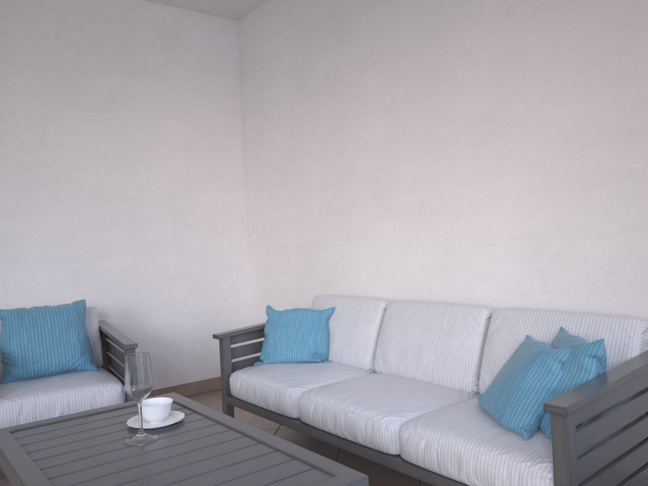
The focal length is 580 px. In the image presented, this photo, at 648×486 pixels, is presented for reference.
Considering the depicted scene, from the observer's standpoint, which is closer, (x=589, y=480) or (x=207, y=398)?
(x=589, y=480)

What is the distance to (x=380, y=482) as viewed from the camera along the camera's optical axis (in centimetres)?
261

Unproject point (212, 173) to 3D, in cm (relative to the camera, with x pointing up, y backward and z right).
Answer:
(54, -446, -86)

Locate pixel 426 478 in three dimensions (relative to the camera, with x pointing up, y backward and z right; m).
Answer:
(-0.85, -2.10, 0.37)

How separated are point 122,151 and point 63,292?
1040 millimetres

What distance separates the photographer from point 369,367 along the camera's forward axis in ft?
10.2

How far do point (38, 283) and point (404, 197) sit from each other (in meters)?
2.37

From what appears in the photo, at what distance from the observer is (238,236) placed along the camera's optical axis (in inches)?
180

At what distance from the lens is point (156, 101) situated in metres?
4.20

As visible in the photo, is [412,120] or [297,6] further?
[297,6]

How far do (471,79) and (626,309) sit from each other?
130cm

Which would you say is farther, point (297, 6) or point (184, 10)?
point (184, 10)

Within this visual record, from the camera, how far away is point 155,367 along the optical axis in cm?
414

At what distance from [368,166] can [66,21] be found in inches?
88.6

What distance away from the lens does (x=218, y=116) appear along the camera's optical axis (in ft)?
14.8

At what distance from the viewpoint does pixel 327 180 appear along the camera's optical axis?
3.79m

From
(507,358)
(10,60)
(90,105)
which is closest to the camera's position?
(507,358)

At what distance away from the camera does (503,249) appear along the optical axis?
9.04 feet

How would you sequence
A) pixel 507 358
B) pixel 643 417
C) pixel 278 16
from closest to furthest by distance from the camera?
pixel 643 417 → pixel 507 358 → pixel 278 16

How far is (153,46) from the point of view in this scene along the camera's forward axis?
4191 mm

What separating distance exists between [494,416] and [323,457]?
0.72m

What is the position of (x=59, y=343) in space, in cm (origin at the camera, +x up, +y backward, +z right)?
(-57, -328, -150)

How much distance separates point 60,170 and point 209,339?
1.61 m
